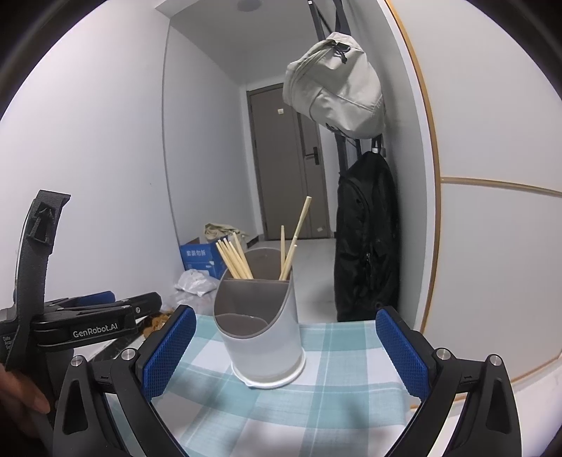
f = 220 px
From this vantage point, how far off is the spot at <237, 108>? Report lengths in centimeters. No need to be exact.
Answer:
I'd estimate 228cm.
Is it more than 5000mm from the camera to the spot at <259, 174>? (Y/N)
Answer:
N.
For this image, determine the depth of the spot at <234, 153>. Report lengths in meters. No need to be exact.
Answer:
Maybe 2.24m.
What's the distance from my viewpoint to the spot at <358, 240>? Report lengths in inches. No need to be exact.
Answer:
17in, roughly.
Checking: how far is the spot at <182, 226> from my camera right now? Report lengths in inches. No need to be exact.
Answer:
Looks like 58in.
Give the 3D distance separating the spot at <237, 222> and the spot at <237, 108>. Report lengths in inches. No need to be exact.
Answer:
Around 57in, point to point.
